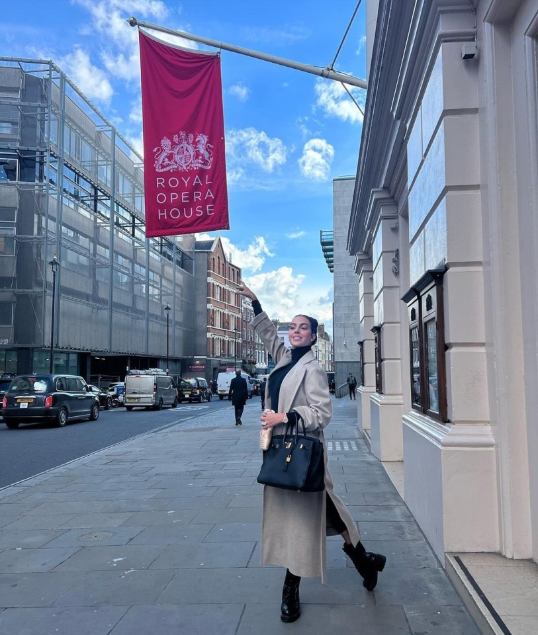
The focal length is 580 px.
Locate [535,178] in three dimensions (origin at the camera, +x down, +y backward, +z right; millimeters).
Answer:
(-864, -3568, 1650)

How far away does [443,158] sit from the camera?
430cm

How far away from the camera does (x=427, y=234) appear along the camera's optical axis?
498cm

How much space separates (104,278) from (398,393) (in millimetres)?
35562

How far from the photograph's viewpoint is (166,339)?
54.8 meters

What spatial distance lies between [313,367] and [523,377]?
4.66 ft

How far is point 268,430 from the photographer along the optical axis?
3.39 m

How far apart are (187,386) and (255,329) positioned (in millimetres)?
33653

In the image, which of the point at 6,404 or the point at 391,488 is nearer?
the point at 391,488

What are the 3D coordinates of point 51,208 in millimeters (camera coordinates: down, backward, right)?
(-6561, -34469, -13042)

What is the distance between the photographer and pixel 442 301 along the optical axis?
4418 millimetres

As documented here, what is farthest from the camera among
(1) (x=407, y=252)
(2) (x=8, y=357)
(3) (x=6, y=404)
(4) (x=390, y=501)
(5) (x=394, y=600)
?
(2) (x=8, y=357)

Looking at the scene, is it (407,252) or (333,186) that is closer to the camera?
(407,252)

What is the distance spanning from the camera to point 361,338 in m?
13.8

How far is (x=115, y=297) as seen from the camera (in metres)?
43.1

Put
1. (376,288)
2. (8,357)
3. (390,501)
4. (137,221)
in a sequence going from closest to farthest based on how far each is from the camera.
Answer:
(390,501) → (376,288) → (8,357) → (137,221)

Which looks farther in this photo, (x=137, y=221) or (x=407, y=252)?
(x=137, y=221)

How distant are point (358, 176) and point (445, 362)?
23.7 ft

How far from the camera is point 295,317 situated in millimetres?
3727

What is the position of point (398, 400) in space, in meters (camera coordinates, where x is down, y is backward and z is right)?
(1.27, -8.80, 1.98)

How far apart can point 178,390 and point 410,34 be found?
33.6m

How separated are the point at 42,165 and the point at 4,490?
3093cm

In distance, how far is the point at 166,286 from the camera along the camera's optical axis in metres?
55.3
